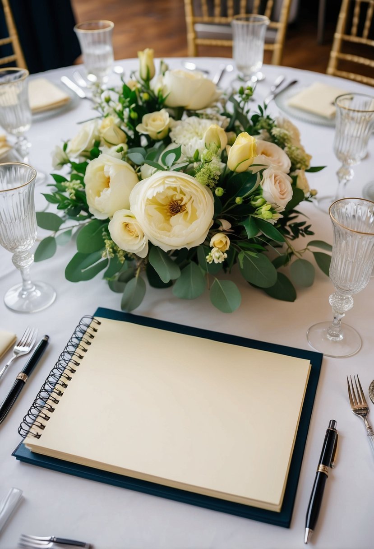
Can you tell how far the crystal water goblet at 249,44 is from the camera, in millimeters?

About 1434 mm from the camera.

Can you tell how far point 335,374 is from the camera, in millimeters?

About 959 mm from the camera.

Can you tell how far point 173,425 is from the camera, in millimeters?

About 886 mm from the camera.

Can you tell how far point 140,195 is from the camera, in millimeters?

About 925 mm from the camera.

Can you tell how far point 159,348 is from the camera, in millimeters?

About 973 mm from the camera.

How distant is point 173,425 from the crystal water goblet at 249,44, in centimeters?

84.4 cm or so.

